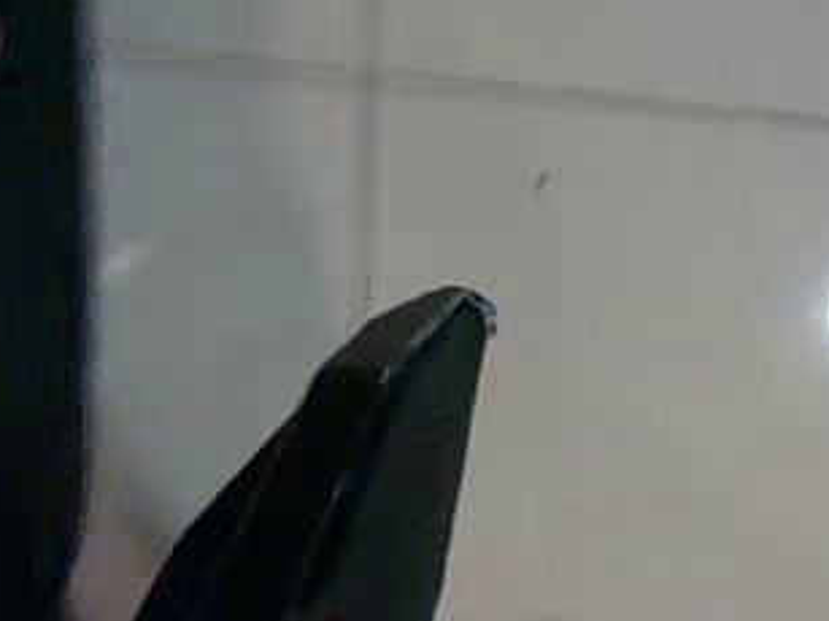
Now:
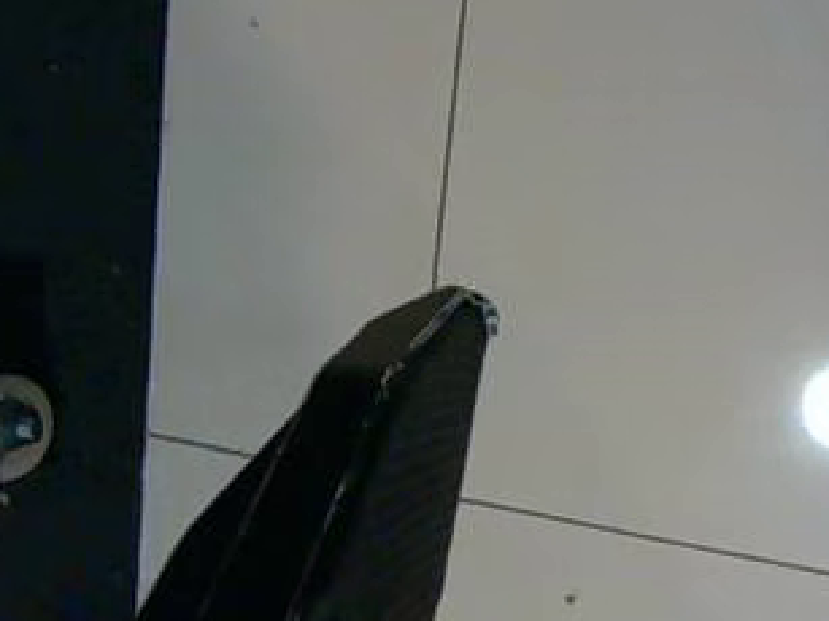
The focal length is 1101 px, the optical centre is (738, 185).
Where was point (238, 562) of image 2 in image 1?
on the gripper
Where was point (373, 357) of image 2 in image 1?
on the gripper
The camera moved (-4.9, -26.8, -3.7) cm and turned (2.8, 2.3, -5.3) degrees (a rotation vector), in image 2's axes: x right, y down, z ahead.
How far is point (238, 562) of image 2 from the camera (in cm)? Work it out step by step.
In image 1: it moves with the camera, so can't triangulate
Depth by eye: about 7.0 cm
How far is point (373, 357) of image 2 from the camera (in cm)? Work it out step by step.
In image 1: it moves with the camera, so can't triangulate
Depth by eye: about 9.0 cm
